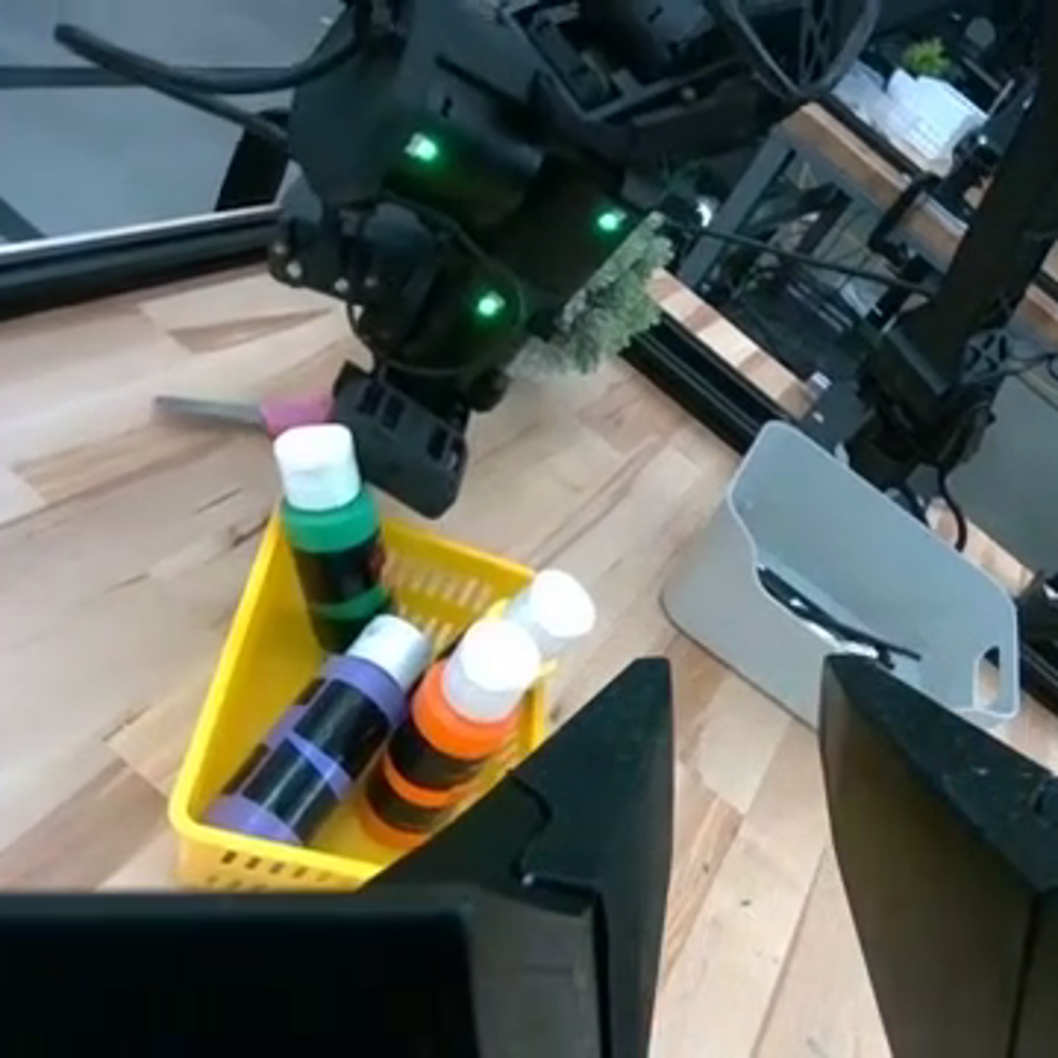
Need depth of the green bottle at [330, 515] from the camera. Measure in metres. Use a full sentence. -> The green bottle at [330, 515] is at a depth of 0.341 metres.
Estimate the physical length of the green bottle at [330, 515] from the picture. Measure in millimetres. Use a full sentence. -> In the real world, the longest dimension of the green bottle at [330, 515] is about 78 millimetres.
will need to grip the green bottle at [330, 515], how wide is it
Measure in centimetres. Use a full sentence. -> From the image, the width of the green bottle at [330, 515] is estimated at 3.1 centimetres.
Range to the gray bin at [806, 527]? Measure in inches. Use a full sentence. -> Looking through the camera, the gray bin at [806, 527] is about 24.3 inches away.
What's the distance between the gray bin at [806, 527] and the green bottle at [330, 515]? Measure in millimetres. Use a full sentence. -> The 3D distance between the gray bin at [806, 527] and the green bottle at [330, 515] comes to 347 millimetres.
